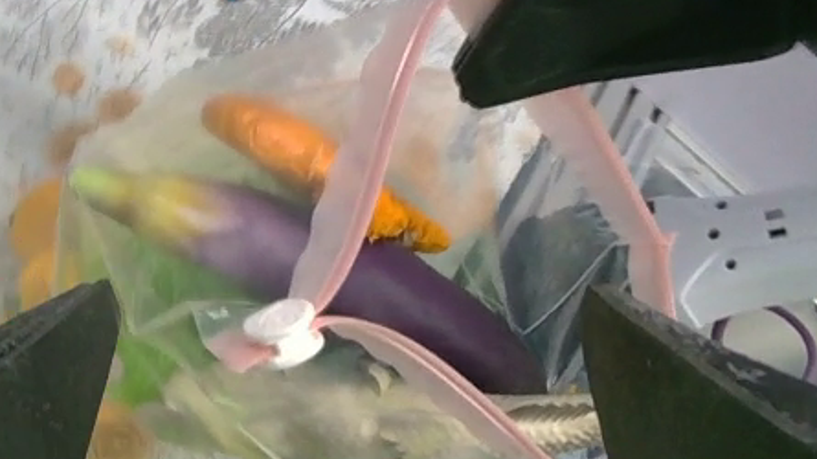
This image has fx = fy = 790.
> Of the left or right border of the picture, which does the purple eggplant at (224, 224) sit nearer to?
left
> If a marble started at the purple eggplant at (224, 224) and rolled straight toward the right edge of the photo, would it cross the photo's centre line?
yes
